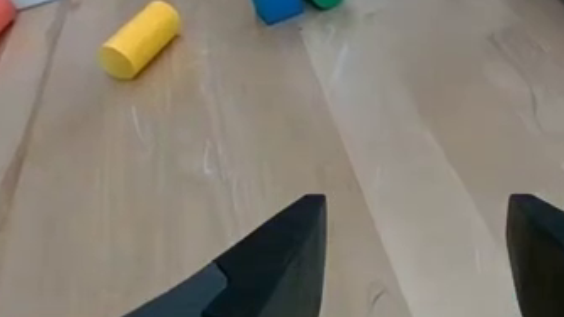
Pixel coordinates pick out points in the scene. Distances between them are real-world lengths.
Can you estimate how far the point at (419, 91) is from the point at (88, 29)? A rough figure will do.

My estimate is 30 centimetres.

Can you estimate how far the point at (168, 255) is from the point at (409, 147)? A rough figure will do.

My estimate is 13 centimetres.

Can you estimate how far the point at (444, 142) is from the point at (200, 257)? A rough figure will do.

My estimate is 14 centimetres.

